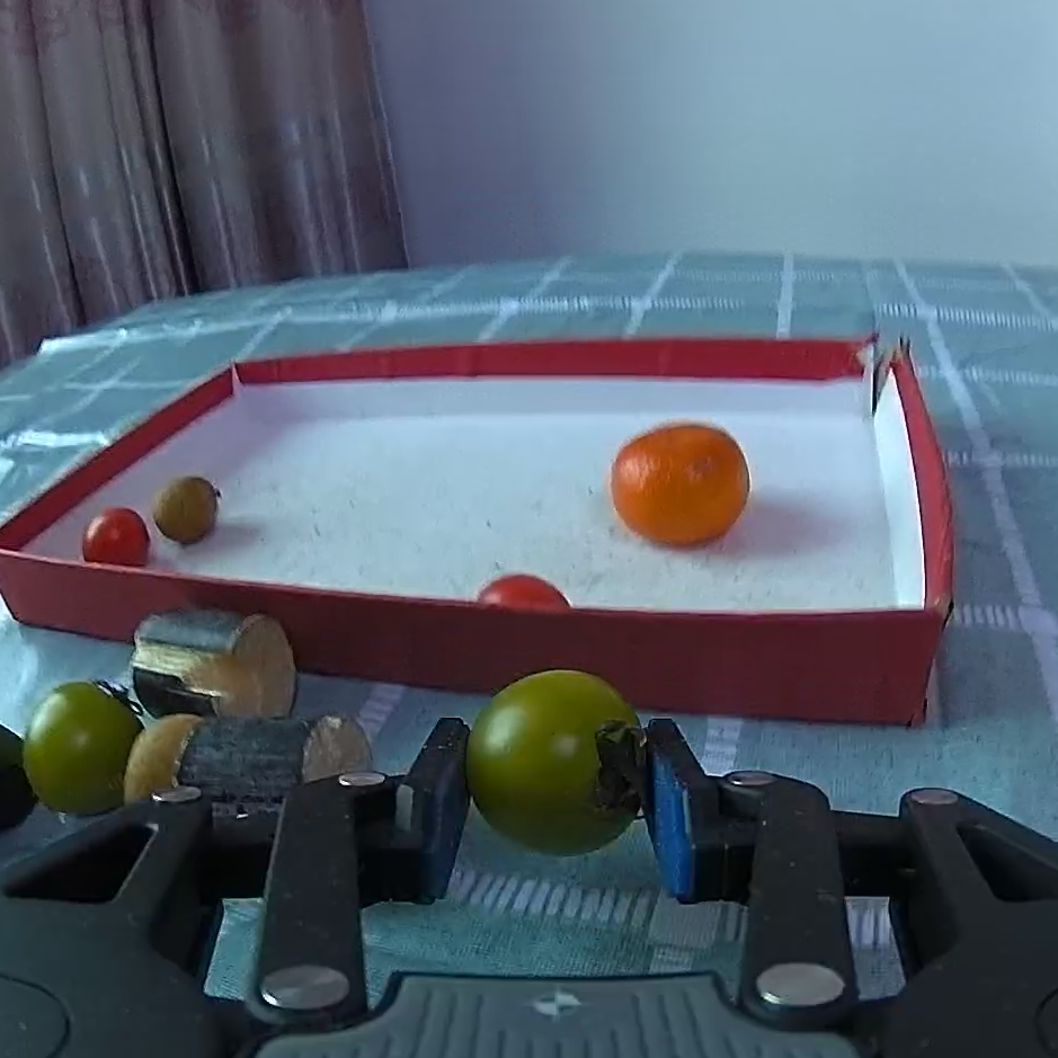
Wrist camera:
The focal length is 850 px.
Up or down in the image: which way must the orange at (678, 486) move to reach the green tomato at (535, 765)?
=> down
Ignoring left and right, is the small brown fruit at (184, 512) up or down from the green tomato at (535, 765) in the picture?
=> up
With the small brown fruit at (184, 512) as reference, answer right or left: where is the orange at (678, 486) in the image?
=> right
The green tomato at (535, 765) is fixed in place; which horizontal direction should the small brown fruit at (184, 512) be shifted to reach it?
=> right
Robot gripper fingers open to 2 centimetres: is the orange at (678, 486) narrow enough to fit between them? Answer yes or no.
=> no
